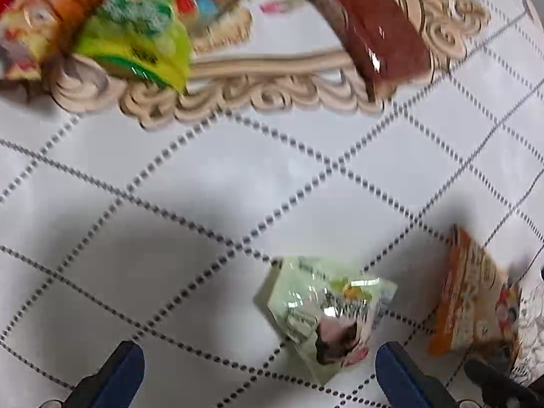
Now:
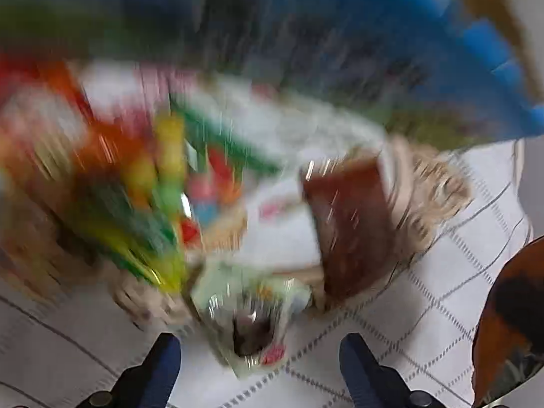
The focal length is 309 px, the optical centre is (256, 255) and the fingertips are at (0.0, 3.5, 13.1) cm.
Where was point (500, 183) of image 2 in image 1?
[512, 8]
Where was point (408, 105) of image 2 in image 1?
out of view
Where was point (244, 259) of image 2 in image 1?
[259, 48]
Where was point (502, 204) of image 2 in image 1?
[527, 30]
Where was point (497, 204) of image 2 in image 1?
[521, 28]
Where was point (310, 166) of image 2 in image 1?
out of view
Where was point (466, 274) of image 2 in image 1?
[519, 93]
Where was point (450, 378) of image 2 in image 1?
out of view
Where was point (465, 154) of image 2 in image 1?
out of view
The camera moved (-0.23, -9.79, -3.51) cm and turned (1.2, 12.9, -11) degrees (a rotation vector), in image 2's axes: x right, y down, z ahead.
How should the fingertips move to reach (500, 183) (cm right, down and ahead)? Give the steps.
Same point in image 1: (512, 8)
Lens distortion: too large to triangulate
Depth by eye ≈ 21.7 cm
Right of the camera ≈ 22.9 cm
Down from the camera ≈ -6.8 cm
From the fingertips = (right, down, depth) − fingertips = (22.9, -6.8, 21.7) − (0.0, 3.5, 13.1) = (22.9, -10.3, 8.6) cm
Would the fingertips close on that exact spot? no
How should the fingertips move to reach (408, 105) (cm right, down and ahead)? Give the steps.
Same point in image 1: out of view, so can't triangulate
Depth by eye ≈ 13.9 cm
Right of the camera ≈ 8.3 cm
Down from the camera ≈ -8.2 cm
From the fingertips = (right, down, depth) − fingertips = (8.3, -8.2, 13.9) − (0.0, 3.5, 13.1) = (8.3, -11.7, 0.8) cm
Would the fingertips close on that exact spot? no
